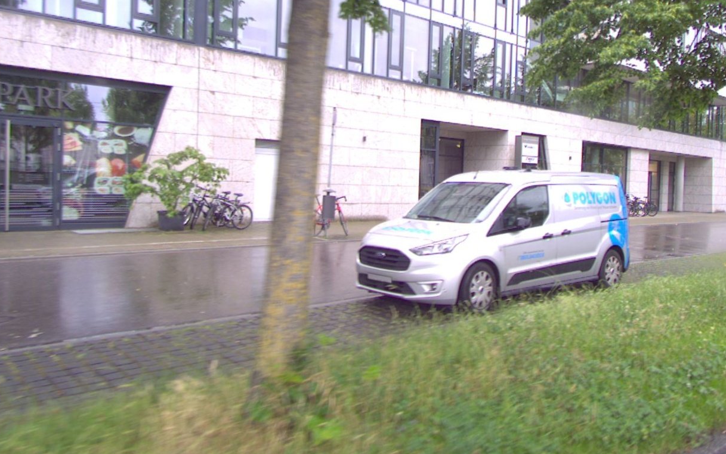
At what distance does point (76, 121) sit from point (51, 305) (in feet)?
28.8

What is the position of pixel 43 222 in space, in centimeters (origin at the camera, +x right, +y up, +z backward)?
(-765, 12, -1434)

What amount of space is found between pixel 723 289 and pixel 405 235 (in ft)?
11.7

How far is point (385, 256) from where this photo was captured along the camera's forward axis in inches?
285

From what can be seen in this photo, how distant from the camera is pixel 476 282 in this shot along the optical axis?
704 cm

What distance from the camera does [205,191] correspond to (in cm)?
1502

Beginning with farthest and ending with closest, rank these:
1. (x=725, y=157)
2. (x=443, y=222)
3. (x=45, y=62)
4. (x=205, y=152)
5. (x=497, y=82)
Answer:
(x=725, y=157) > (x=497, y=82) > (x=205, y=152) > (x=45, y=62) > (x=443, y=222)

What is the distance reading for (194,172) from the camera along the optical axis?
14.7m

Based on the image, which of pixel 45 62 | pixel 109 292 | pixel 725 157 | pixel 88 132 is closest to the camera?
pixel 109 292

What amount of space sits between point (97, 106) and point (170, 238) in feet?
14.5

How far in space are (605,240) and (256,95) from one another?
11669 mm

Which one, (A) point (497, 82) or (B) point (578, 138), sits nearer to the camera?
(A) point (497, 82)

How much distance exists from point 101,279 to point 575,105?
9.31 metres

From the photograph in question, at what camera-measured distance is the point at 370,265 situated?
7358mm

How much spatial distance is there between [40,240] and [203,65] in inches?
249

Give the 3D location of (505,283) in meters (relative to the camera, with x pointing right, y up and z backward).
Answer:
(1.79, -0.68, -7.42)

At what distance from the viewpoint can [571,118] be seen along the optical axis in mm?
27753

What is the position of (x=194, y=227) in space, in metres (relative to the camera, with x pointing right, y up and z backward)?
(-4.53, 0.01, -16.08)

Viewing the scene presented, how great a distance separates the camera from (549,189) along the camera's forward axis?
26.2ft

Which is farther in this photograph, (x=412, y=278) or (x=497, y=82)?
(x=497, y=82)

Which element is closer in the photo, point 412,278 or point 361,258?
point 412,278

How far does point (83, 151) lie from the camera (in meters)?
14.8

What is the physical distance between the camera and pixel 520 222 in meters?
7.40
